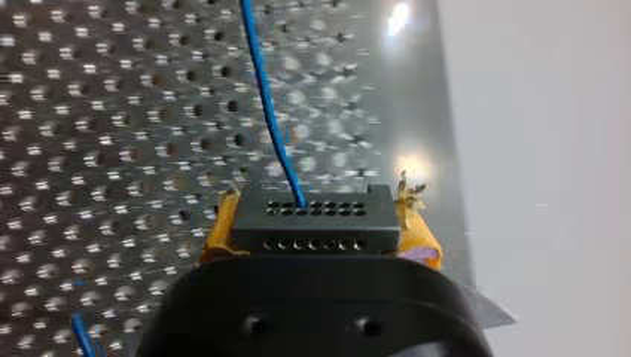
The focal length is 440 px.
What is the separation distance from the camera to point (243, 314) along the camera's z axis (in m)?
0.075

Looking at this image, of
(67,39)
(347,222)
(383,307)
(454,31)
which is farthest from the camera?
(454,31)

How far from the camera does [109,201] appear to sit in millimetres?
261

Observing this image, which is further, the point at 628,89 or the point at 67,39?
the point at 628,89

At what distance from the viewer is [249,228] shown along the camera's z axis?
11.2 cm

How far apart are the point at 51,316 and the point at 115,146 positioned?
10.7 centimetres

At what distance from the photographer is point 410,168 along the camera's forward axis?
27.6 centimetres

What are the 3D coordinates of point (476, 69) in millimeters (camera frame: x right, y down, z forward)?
(104, -73, 285)

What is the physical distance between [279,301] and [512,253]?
271 mm

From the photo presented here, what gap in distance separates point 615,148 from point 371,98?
0.171m

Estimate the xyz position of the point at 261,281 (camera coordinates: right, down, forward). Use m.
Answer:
(-0.010, 0.018, 0.081)

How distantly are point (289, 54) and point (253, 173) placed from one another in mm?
74

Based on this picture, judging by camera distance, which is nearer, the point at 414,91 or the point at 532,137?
the point at 414,91

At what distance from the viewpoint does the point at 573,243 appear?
0.308 m

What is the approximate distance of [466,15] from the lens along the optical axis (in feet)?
0.907

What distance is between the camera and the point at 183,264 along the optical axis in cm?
26.7

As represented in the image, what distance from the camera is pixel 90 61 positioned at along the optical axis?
10.01 inches

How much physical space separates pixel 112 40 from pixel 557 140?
0.930 feet

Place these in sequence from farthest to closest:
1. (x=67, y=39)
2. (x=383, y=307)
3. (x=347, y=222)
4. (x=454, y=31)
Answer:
(x=454, y=31), (x=67, y=39), (x=347, y=222), (x=383, y=307)

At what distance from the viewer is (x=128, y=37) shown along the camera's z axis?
10.06 inches

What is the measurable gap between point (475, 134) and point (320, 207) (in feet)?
0.680

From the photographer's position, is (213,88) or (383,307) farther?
(213,88)

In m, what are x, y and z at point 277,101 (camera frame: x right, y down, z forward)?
(-0.022, -0.049, 0.267)
